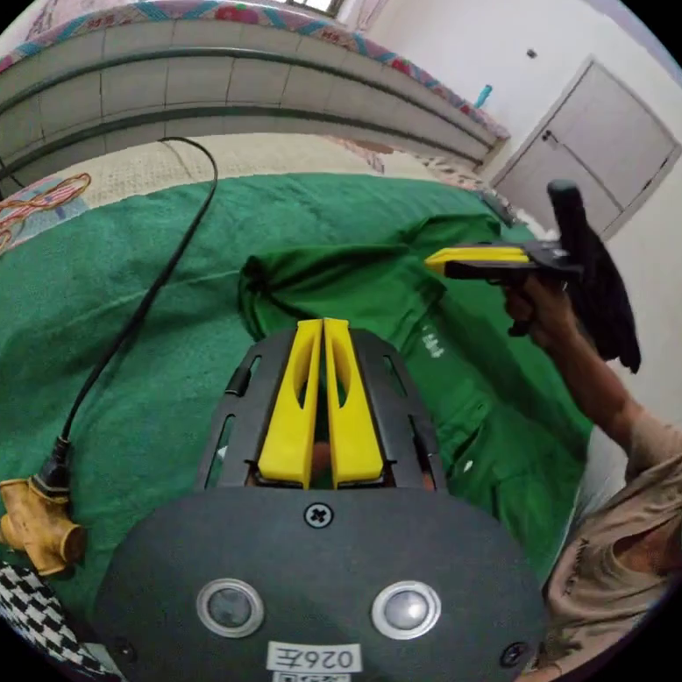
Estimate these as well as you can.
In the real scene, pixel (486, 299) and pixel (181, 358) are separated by 51 centimeters, point to point.
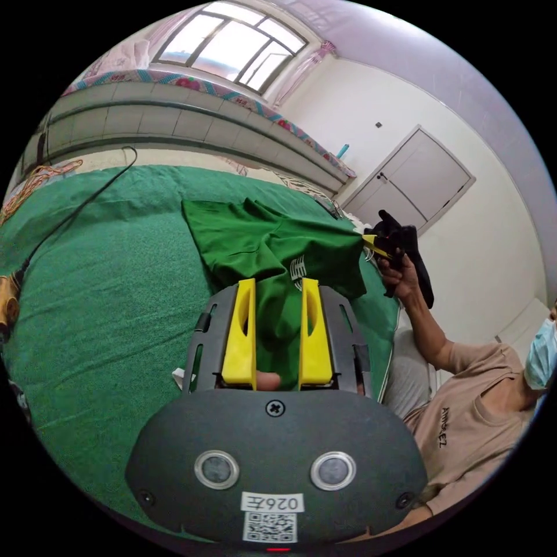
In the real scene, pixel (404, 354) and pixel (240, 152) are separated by 170 centimeters, point to point.
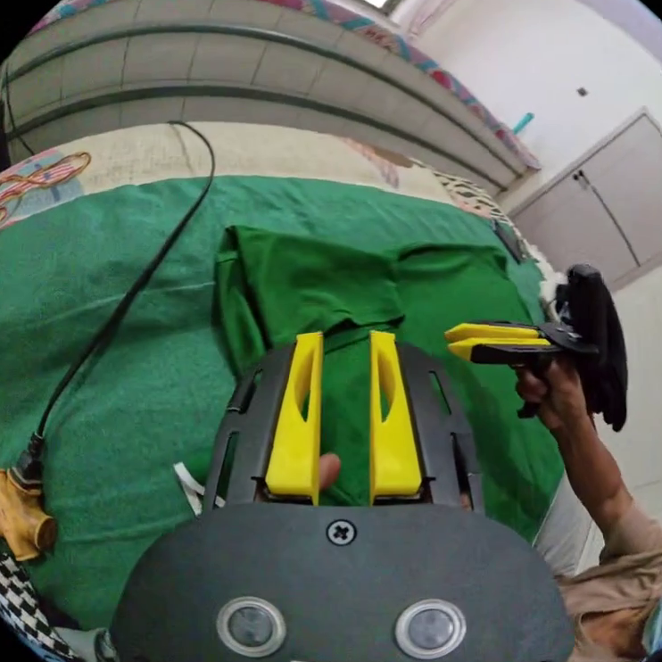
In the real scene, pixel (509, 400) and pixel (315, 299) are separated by 44 centimeters, point to point.
